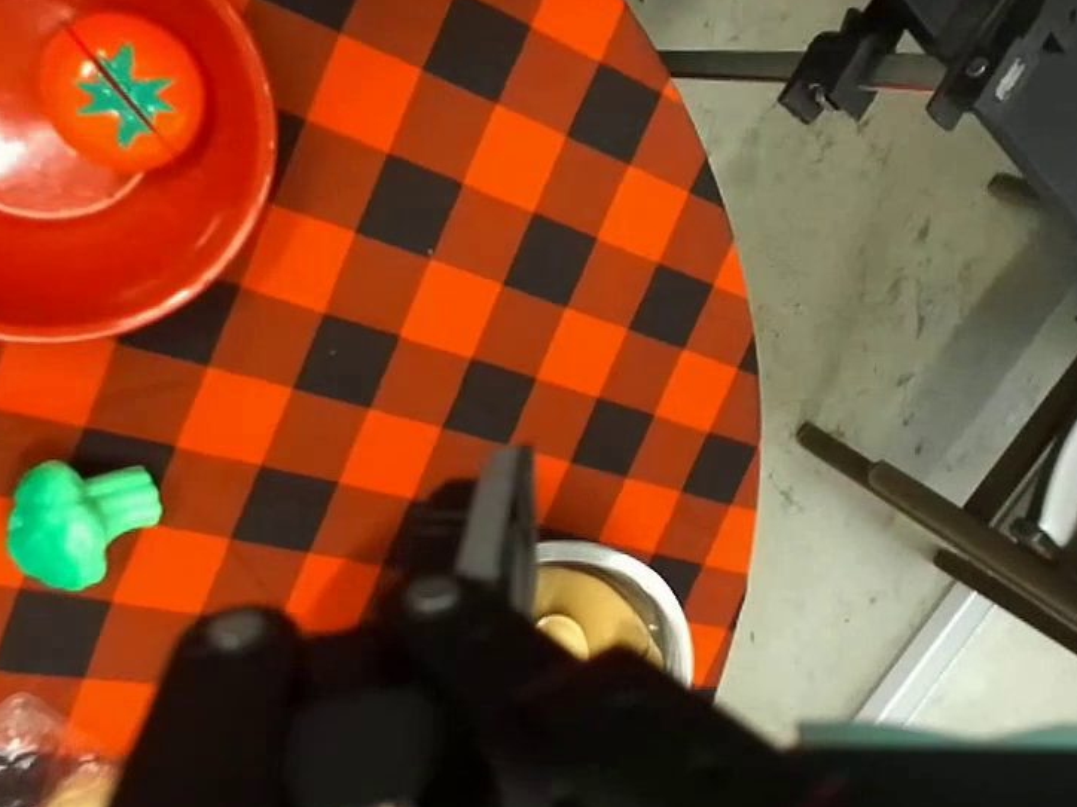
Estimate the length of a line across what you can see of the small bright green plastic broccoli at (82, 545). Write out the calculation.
Physical size ≈ 4.5 cm
Edges: (79, 589), (87, 480)
Apparent size = √((87 − 79)² + (589 − 480)²) = 109 px
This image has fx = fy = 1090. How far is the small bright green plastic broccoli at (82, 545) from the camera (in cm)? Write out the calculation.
Distance = focal length × physical size ÷ apparent size = 1090 × 4.5 ÷ 109 = 45.0 cm
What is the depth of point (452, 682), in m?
0.103
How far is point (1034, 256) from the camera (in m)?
1.771
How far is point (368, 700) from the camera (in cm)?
11.0
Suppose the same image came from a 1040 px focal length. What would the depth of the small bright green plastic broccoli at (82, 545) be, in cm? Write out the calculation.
Distance = focal length × physical size ÷ apparent size = 1040 × 4.5 ÷ 109 = 42.9 cm
